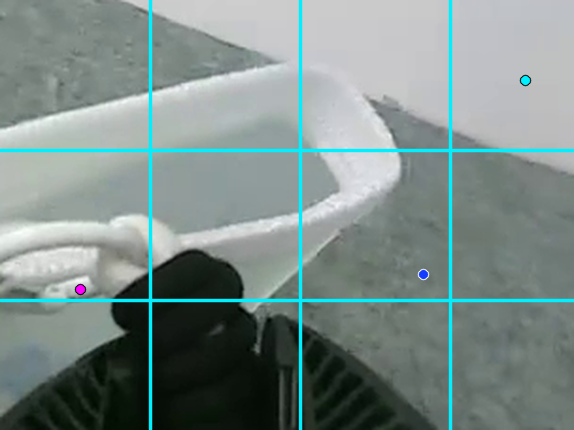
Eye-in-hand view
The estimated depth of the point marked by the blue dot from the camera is 40 cm.
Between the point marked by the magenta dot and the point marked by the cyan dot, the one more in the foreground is the point marked by the magenta dot.
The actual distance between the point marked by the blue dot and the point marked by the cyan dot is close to 15 cm.
